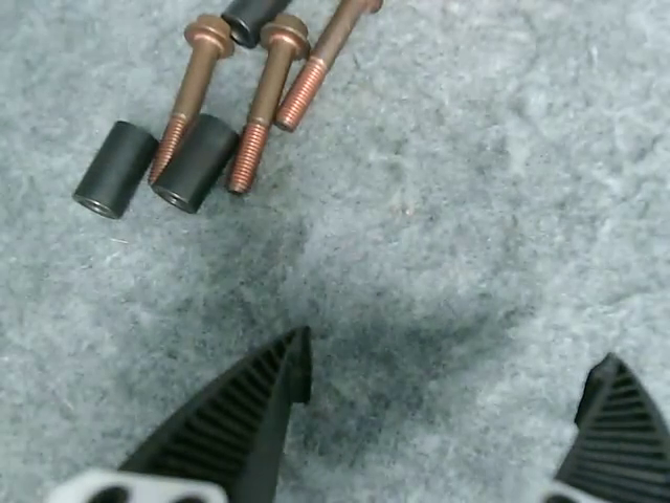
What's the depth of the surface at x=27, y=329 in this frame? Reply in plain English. 6.7 inches.
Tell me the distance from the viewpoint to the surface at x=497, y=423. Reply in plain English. 5.6 inches.
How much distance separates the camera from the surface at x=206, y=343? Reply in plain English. 6.3 inches, roughly.
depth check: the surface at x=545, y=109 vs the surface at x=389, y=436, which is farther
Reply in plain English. The surface at x=545, y=109, I'd say.
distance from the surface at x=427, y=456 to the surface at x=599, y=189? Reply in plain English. Approximately 4.2 inches.
